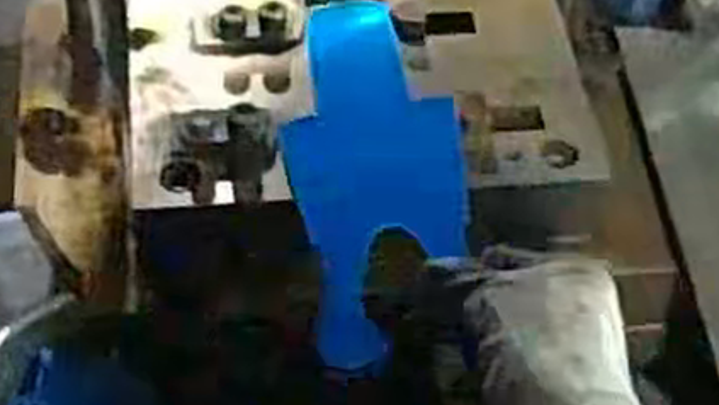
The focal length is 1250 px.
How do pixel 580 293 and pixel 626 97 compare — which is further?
pixel 626 97

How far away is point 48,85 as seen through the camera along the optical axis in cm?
59.5

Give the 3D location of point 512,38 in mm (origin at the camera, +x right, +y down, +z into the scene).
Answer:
(69, -74, 560)

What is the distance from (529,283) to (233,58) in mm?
194

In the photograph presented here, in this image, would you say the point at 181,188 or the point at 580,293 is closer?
the point at 580,293

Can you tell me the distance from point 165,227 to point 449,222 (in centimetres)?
11.5

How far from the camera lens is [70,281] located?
501mm

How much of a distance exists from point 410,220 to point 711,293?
13.7 cm

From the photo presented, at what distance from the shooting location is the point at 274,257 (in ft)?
1.608

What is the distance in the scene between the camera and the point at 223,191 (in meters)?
0.506

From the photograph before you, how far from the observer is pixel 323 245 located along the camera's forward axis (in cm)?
48.6

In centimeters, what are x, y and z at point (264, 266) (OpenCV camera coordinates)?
(-3.7, 2.5, 48.9)

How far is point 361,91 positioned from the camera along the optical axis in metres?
0.537

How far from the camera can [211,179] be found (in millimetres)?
509

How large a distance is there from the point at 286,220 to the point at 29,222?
122 millimetres

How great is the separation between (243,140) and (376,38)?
0.083m

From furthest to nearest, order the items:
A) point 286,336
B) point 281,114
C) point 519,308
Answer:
point 281,114 → point 286,336 → point 519,308

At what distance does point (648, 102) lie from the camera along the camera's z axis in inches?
23.04

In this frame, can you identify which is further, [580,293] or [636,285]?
[636,285]

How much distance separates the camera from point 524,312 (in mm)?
409

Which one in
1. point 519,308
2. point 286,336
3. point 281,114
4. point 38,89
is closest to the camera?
point 519,308

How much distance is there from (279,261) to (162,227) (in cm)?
5.3

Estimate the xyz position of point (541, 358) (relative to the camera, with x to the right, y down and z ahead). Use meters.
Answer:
(0.057, 0.049, 0.392)
